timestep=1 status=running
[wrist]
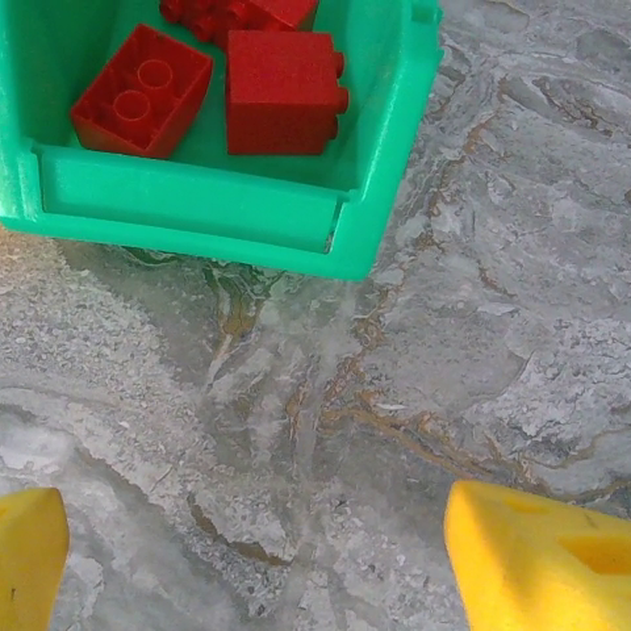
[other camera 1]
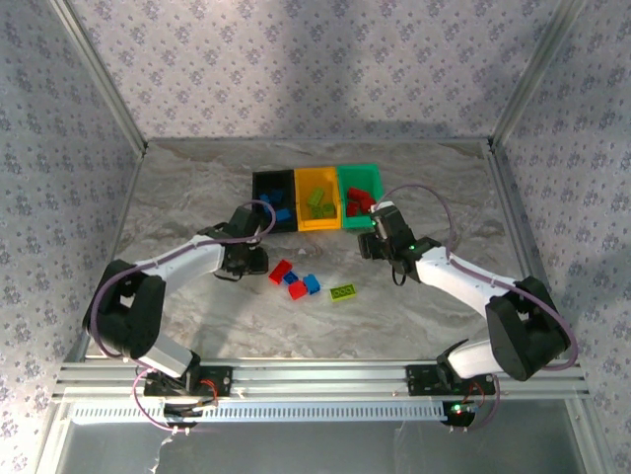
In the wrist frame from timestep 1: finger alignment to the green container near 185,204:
2.1 cm left and 3.6 cm up
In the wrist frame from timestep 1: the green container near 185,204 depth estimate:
15.8 cm
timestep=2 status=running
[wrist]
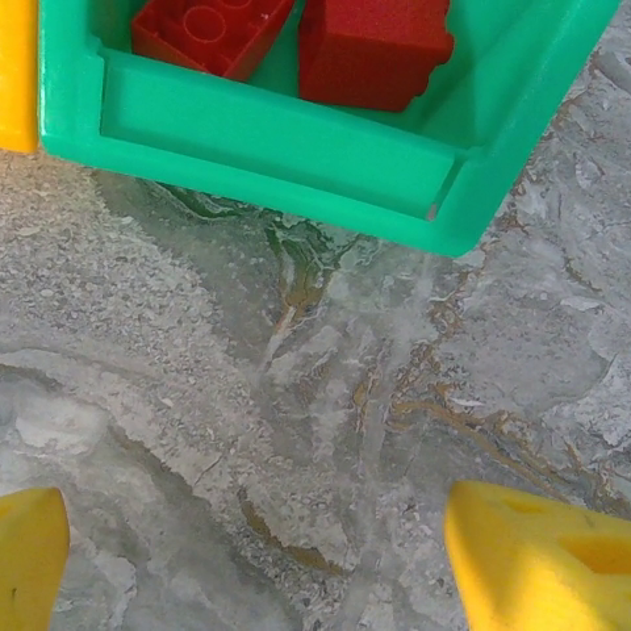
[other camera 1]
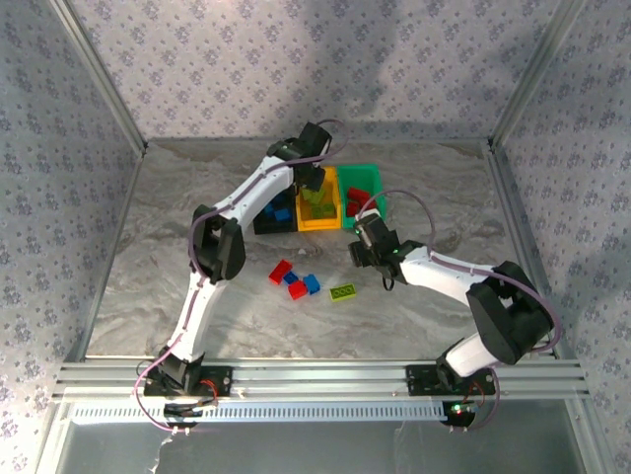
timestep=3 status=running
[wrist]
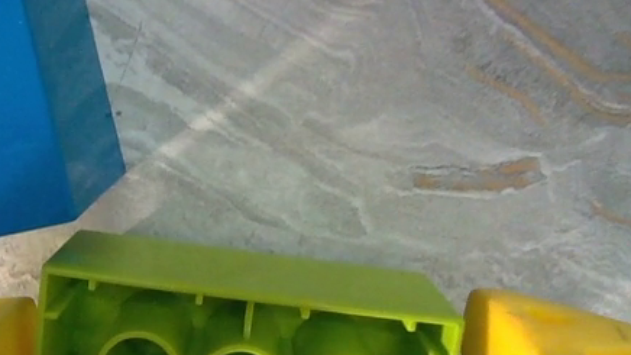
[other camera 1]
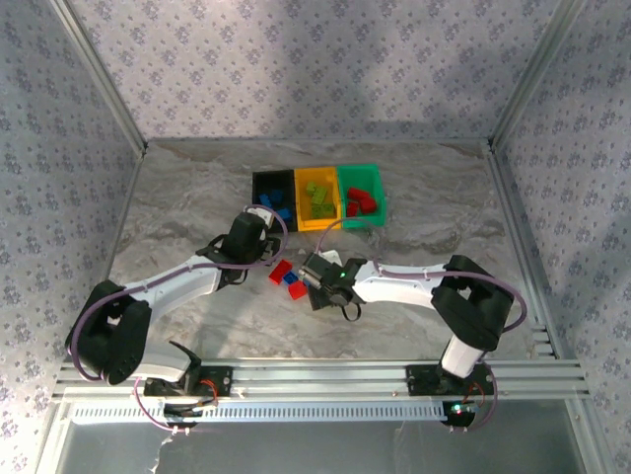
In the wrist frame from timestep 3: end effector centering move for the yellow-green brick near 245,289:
0.1 cm left and 1.0 cm up
